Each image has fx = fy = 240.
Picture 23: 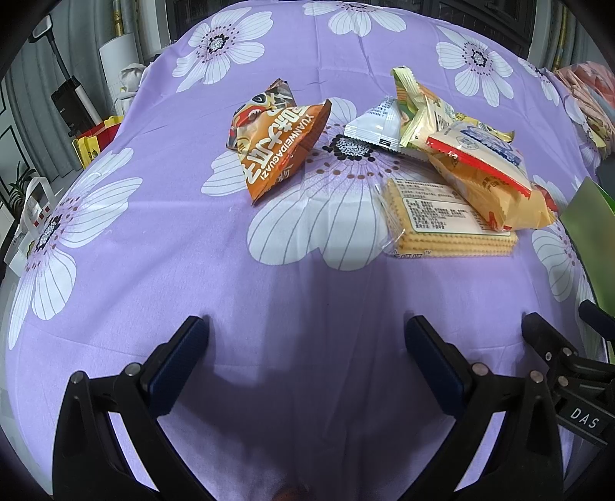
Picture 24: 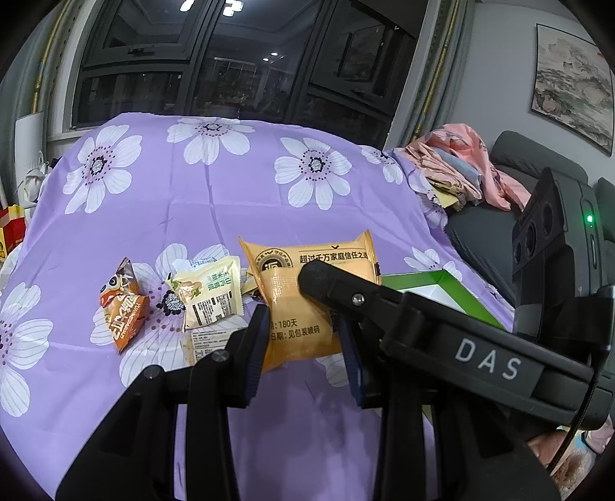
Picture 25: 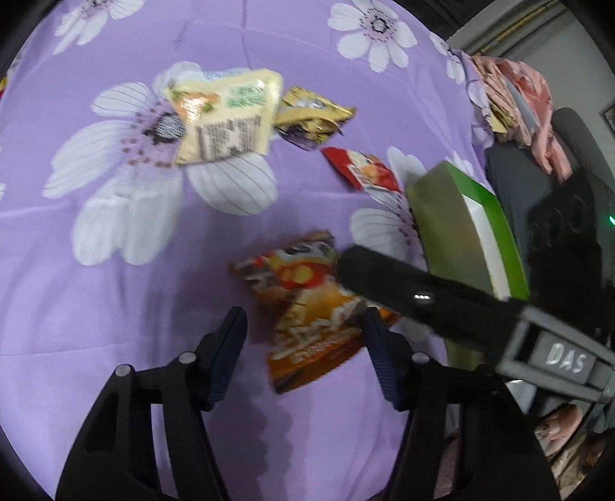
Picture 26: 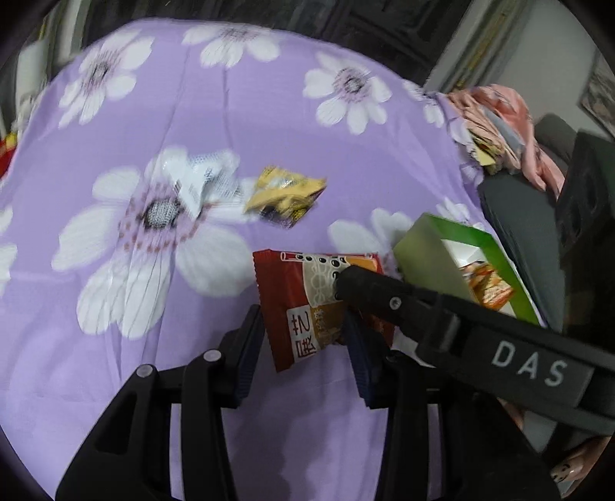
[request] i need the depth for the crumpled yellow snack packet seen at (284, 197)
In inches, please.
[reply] 8.6
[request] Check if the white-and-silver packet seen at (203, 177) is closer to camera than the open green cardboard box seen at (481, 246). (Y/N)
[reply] Y.
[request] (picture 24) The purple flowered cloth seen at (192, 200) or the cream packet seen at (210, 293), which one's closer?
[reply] cream packet
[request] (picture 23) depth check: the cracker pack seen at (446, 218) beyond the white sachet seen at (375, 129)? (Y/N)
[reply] N.
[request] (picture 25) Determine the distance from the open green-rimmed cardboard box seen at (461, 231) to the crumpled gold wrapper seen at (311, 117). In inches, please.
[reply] 7.2
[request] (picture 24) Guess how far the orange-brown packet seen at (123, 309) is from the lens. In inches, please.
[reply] 7.4
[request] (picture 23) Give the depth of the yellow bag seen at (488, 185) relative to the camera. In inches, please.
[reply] 4.2
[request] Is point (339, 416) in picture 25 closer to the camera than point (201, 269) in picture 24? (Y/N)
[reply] Y.
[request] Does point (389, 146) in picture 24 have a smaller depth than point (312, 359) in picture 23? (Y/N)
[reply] N.
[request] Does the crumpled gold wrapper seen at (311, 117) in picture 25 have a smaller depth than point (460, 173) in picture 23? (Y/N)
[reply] N.
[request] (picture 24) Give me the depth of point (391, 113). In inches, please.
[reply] 51.1
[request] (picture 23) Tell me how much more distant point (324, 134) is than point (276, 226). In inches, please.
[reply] 2.7
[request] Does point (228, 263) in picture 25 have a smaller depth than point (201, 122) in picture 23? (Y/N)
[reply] Y.
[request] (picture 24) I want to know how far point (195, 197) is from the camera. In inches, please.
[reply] 18.8
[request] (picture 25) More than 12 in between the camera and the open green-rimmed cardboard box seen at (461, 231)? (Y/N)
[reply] N.
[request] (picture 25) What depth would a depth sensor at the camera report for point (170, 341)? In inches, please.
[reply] 4.7
